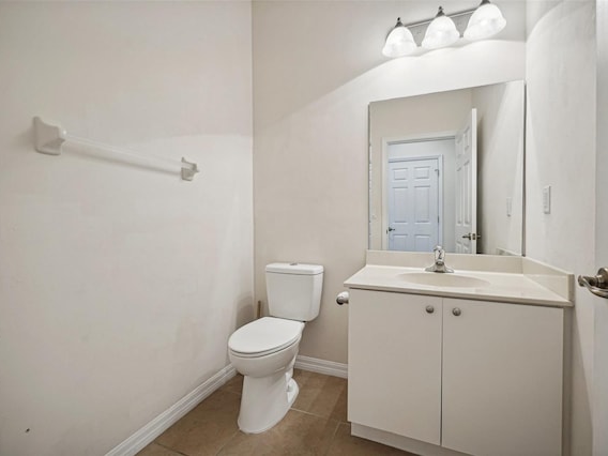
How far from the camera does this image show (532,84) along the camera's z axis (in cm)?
130

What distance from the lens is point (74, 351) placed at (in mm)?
1097

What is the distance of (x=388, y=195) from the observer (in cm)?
173

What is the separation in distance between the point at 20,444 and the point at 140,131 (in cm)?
125

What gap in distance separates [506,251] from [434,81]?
1.05 metres

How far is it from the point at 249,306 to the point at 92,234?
3.88ft

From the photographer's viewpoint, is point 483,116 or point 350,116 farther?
point 350,116

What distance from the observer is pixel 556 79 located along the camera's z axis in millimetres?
1045

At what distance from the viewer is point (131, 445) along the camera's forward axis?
4.21ft

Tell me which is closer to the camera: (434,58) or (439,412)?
(439,412)

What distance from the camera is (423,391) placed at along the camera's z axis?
1.16 meters

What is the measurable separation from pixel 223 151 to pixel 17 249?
1136 millimetres

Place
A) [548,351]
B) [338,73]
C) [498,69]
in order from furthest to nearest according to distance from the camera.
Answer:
1. [338,73]
2. [498,69]
3. [548,351]

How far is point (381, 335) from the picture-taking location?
4.05 ft

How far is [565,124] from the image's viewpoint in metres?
0.98

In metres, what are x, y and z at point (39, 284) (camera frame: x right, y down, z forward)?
(-0.91, 0.19, 1.00)

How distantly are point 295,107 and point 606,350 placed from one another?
1.94 meters

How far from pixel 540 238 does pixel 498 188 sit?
1.21ft

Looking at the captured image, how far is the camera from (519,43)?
1.40 meters

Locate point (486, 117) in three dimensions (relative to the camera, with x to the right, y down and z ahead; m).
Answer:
(1.02, -0.62, 1.48)

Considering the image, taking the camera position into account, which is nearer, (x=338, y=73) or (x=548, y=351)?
(x=548, y=351)

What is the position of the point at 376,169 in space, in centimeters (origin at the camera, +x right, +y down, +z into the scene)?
(47, -37, 174)

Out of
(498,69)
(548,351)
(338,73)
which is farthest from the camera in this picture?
(338,73)
